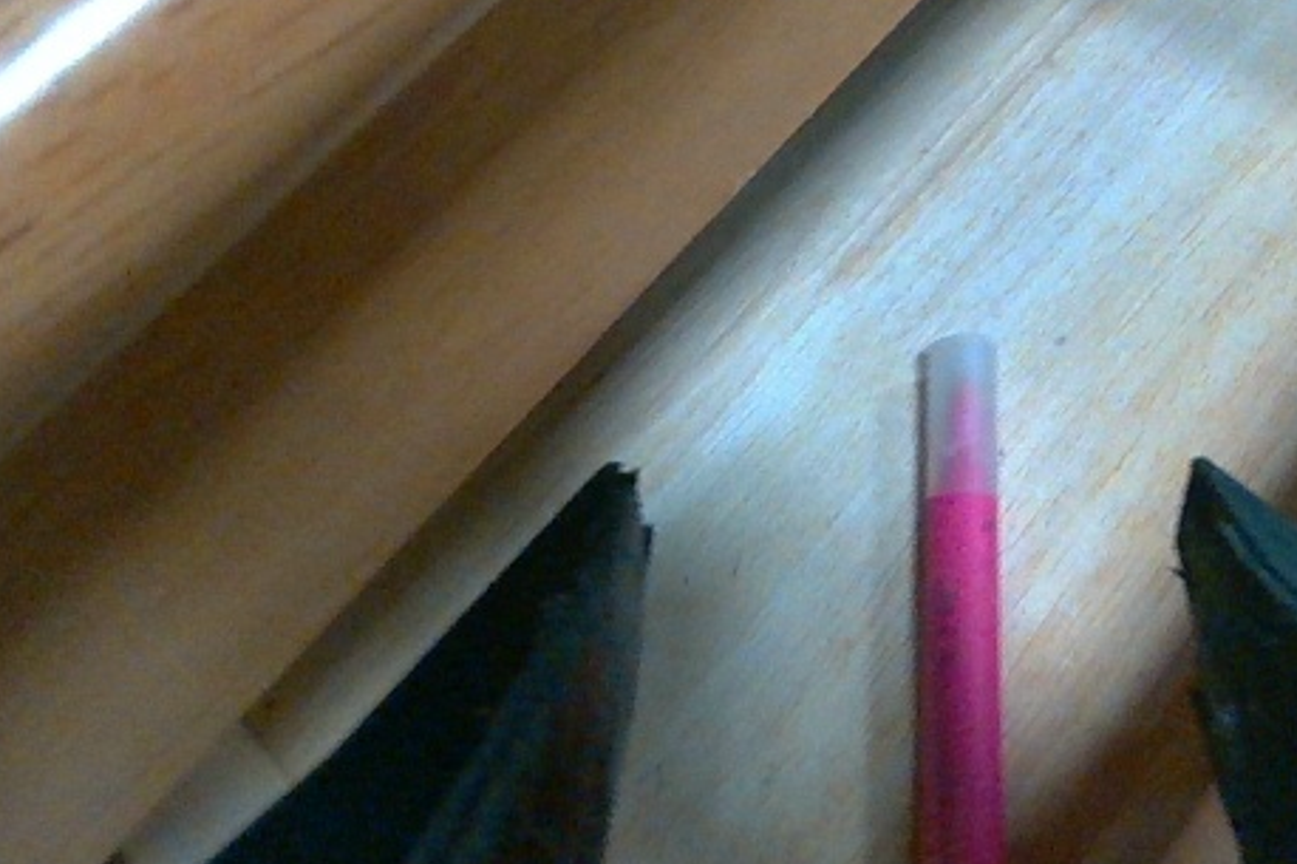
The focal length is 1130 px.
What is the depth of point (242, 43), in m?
0.068
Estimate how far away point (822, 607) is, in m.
0.240
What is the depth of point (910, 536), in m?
0.243
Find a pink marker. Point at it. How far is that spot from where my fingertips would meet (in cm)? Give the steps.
Where the fingertips would meet: at (895, 496), depth ≈ 10.2 cm
Pink marker: at (958, 672), depth ≈ 21.7 cm
Forward = object depth - fingertip depth = 21.7 - 10.2 = 11.5 cm
Right of the fingertips ≈ 2.4 cm
Down from the fingertips ≈ 5.5 cm
Straight-line distance = √(forward² + right² + down²) = √(11.5² + 2.4² + 5.5²) = 13.0 cm
